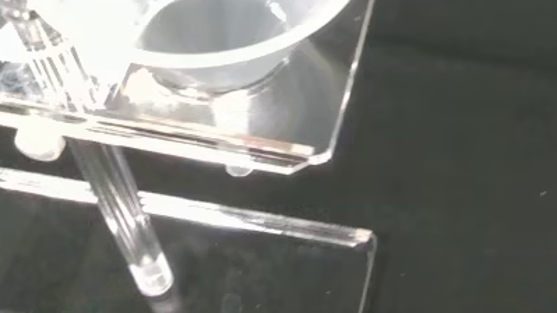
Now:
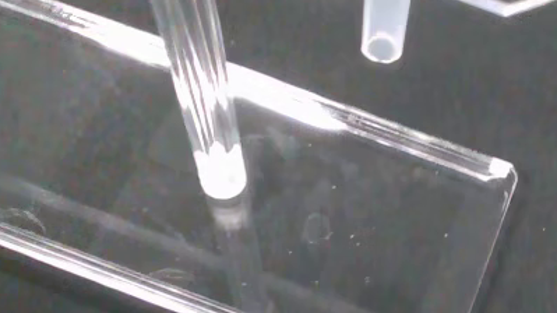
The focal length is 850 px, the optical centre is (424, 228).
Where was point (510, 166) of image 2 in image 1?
[370, 232]
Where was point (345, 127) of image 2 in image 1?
[243, 225]
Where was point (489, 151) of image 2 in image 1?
[353, 224]
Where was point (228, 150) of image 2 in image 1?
[154, 259]
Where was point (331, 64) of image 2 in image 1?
[224, 178]
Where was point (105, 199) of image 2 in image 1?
[68, 311]
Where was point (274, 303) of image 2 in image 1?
out of view
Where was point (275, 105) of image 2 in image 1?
[186, 217]
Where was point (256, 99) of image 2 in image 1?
[170, 215]
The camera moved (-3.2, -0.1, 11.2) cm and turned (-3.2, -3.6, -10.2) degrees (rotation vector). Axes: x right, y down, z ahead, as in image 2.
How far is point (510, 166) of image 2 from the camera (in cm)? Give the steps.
Match in image 1: (370, 232)
Lens distortion: small
With the camera's turn undone = (370, 232) rotated by (3.2, 3.6, 10.2) degrees = (428, 180)
Shift in x = 428 − 510 = -82 px
Pixels from centre = 428 − 424 = 4 px
Depth = (focal length × move right − pixels from centre × move ahead) / shift = (850 × (-3.2) − 4 × 11.2) / (-82) = (-2720 − 44.8) / (-82) = -2764.8 / (-82) = 33.7 cm
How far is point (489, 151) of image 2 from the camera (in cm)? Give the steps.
Match in image 1: (353, 224)
Lens distortion: small
With the camera's turn undone = (353, 224) rotated by (3.2, 3.6, 10.2) degrees = (412, 169)
Shift in x = 412 − 489 = -77 px
Pixels from centre = 412 − 424 = -12 px
Depth = (focal length × move right − pixels from centre × move ahead) / shift = (850 × (-3.2) − (-12) × 11.2) / (-77) = (-2720 − (-134.4)) / (-77) = -2585.6 / (-77) = 33.6 cm
